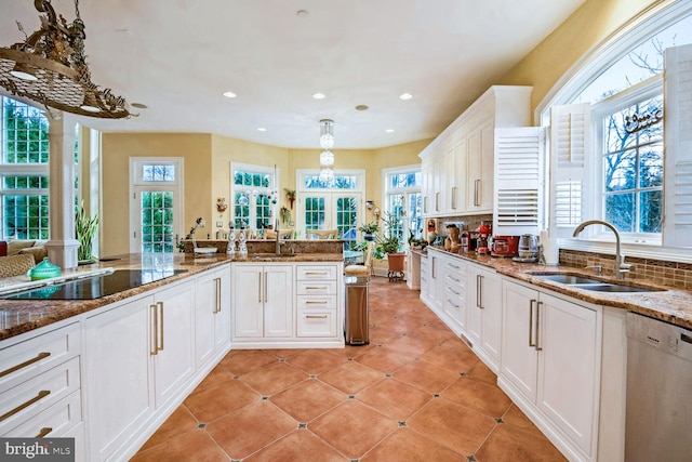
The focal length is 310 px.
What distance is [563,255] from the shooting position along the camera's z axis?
251 centimetres

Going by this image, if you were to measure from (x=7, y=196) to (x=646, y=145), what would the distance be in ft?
32.8

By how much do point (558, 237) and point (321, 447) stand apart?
7.48 feet

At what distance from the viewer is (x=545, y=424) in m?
1.78

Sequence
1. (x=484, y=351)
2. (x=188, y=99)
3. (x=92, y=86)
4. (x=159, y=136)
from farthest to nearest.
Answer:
(x=159, y=136), (x=188, y=99), (x=484, y=351), (x=92, y=86)

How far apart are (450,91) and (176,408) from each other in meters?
4.40

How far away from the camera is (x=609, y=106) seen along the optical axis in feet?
7.45

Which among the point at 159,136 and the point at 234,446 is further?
the point at 159,136

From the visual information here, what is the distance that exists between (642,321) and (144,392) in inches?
96.1

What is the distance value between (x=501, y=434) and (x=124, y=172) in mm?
7154

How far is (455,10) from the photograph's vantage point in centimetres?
246

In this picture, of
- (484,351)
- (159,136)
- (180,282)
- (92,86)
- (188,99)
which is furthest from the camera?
(159,136)

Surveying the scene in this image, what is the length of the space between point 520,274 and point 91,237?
6867mm

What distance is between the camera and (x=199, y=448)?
170 cm

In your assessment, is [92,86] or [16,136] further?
[16,136]

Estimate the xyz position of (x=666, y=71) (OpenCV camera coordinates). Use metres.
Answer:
(1.62, -0.80, 1.54)

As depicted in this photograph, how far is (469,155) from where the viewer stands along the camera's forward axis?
3.66m

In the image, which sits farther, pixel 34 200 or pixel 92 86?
pixel 34 200

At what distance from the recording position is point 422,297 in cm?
488

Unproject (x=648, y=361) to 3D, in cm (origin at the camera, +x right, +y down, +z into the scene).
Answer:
(119, 51, 120)

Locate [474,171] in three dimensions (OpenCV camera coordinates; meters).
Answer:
(1.49, -0.69, 3.56)

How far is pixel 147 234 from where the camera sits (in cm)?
612

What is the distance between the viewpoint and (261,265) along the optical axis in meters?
2.98
